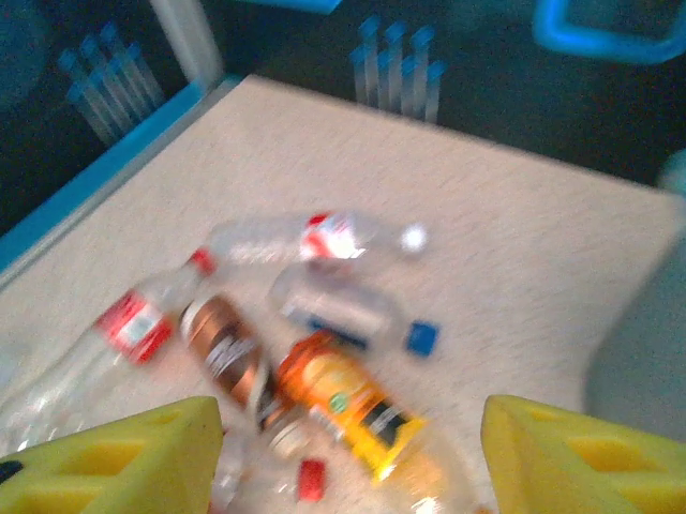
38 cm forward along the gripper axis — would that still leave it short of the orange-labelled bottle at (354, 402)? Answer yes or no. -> no
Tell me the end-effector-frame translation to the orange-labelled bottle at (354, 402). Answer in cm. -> right 0.5 cm; down 17.3 cm; forward 17.8 cm
